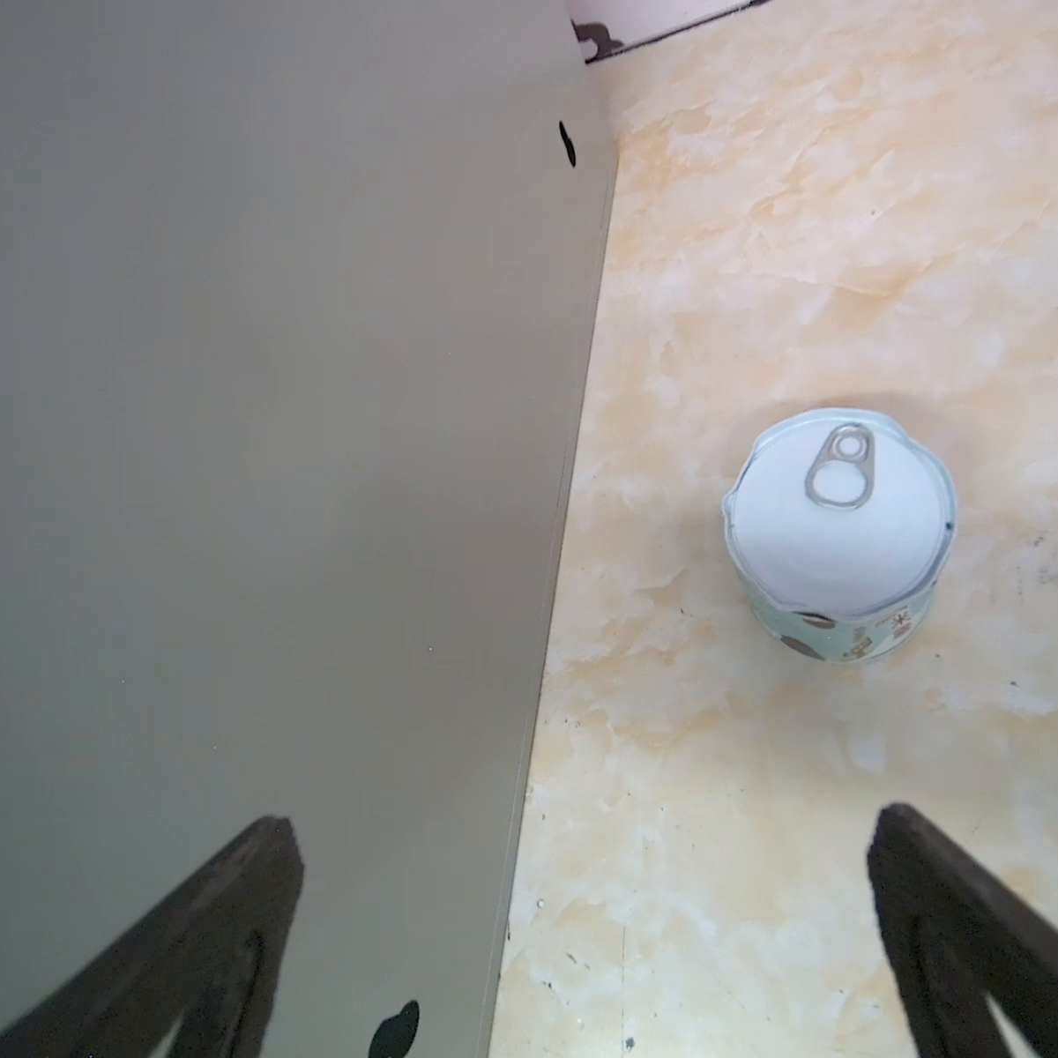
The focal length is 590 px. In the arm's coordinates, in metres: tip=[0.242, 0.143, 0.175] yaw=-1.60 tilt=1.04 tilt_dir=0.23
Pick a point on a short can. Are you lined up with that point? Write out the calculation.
Short can: at (839, 531)
Where the gripper would land if lowered straight down: (746, 851)
Error right in the image ~ 0.054 m
Error up in the image ~ 0.089 m
Image right, in the arm's axes = (cos(yaw), sin(yaw)) = (cos(-1.60), sin(-1.60)) = (-0.029, -1.000)
Image up, in the arm's axes = (-sin(yaw), cos(yaw)) = (1.000, -0.029)
Move = error right * image right + error up * image up = 0.054 * (-0.029, -1.000) + 0.089 * (1.000, -0.029) = (0.087, -0.057) m
Goal = tip + move = (0.242, 0.143) + (0.087, -0.057) = (0.329, 0.086) m
Distance to move = sqrt(0.087**2 + (-0.057)**2) = 0.104 m
Lined up (within 0.02 m)? 0.104 >= 0.02, so no
